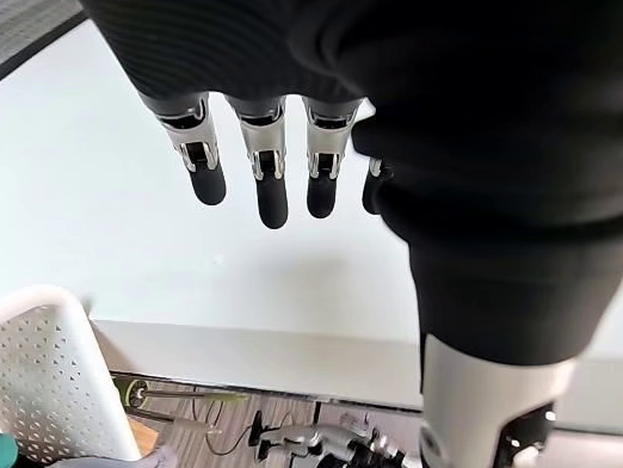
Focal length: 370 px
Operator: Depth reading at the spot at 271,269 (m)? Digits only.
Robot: 0.284
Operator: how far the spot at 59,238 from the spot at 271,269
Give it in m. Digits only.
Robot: 0.234
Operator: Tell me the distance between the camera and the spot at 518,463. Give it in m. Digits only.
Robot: 0.074
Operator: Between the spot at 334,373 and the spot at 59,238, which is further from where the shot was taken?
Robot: spot at 59,238
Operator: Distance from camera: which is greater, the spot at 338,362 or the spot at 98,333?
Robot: spot at 98,333
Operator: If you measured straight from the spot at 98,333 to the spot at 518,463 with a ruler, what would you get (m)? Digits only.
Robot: 0.325
